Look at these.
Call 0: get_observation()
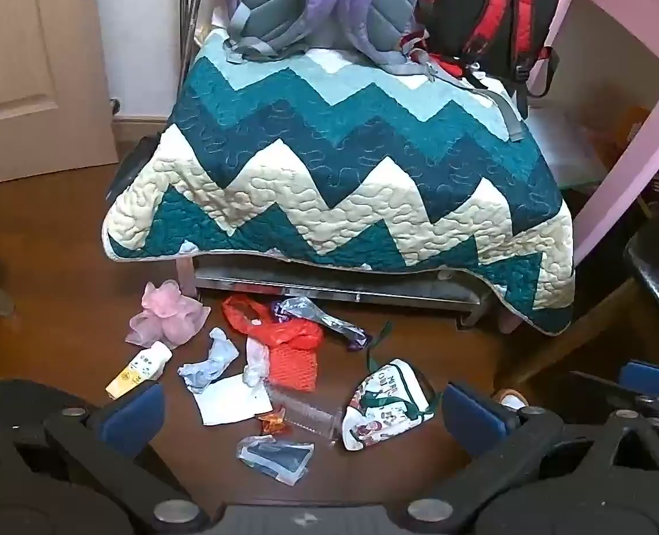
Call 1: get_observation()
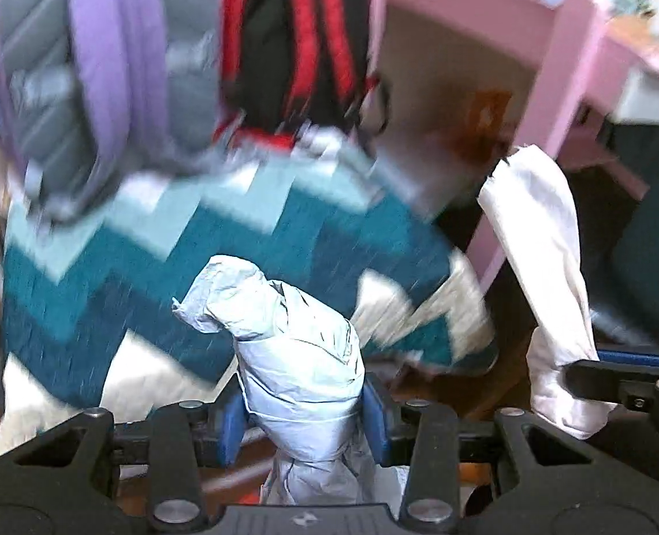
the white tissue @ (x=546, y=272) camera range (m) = 0.168
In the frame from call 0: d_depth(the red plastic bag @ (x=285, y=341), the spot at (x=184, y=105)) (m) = 0.202
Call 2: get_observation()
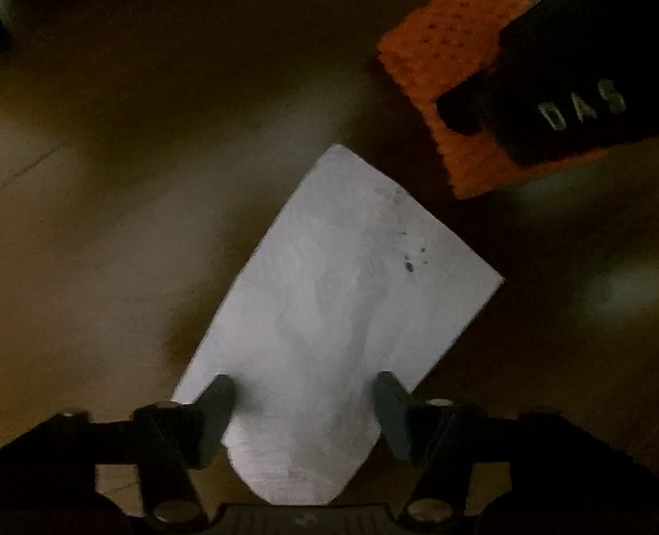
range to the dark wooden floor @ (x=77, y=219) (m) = 0.154
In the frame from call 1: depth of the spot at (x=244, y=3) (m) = 0.595
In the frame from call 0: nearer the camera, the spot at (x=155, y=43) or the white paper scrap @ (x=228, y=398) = white paper scrap @ (x=228, y=398)
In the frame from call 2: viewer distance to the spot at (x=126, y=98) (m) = 0.153
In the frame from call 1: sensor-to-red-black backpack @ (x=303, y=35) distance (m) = 0.652
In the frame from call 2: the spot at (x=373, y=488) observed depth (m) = 0.171
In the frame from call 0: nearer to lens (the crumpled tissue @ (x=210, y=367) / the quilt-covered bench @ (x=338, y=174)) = quilt-covered bench
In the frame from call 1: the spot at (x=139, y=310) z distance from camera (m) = 0.458
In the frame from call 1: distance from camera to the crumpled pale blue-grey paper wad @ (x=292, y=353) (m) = 0.114
